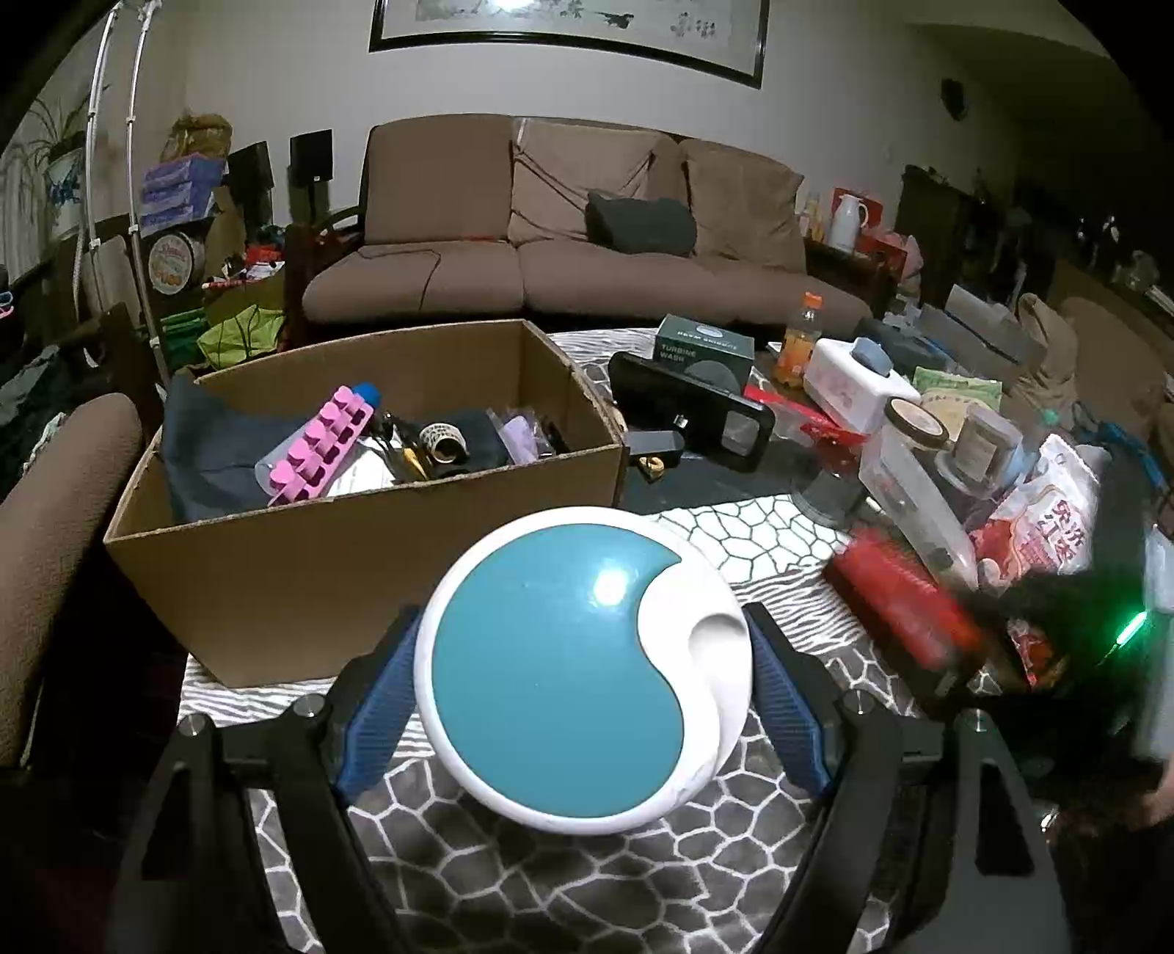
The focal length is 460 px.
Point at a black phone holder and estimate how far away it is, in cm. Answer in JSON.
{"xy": [698, 412], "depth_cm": 46.6}
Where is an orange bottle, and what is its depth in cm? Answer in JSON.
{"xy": [800, 342], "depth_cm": 64.0}
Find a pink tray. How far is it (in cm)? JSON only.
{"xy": [323, 448], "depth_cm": 22.8}
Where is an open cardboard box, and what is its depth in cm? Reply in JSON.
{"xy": [367, 558], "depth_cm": 20.2}
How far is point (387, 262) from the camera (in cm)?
107.3
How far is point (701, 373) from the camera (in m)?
0.51
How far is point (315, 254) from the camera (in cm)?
100.5
